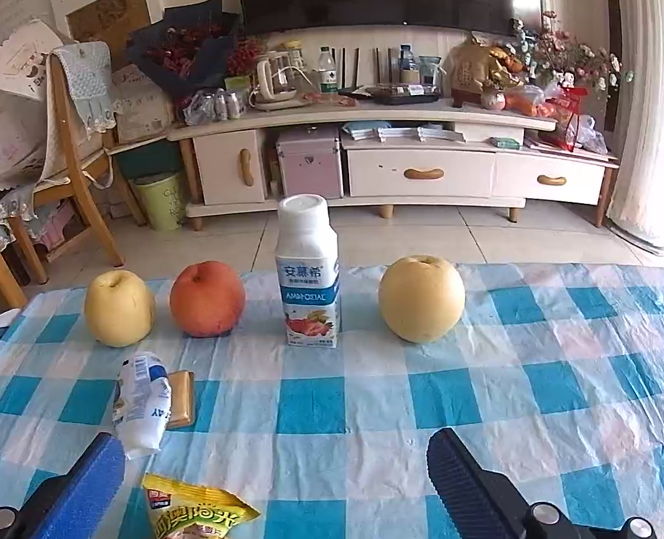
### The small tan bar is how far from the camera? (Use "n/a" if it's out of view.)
30.0 cm

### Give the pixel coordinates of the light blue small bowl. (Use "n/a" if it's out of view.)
n/a

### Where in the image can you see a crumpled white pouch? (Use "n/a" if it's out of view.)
(143, 403)

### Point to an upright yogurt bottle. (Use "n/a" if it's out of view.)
(308, 283)

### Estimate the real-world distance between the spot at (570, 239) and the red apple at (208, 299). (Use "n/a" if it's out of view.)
152.6 cm

